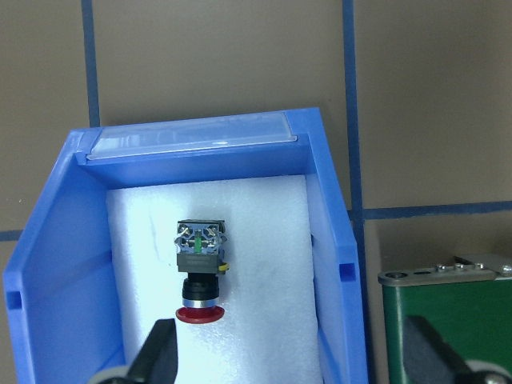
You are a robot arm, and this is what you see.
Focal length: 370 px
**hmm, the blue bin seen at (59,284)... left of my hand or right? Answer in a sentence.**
The side of the gripper that the blue bin seen at (59,284) is on is the left.

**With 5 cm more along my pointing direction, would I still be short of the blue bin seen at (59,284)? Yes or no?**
Yes.

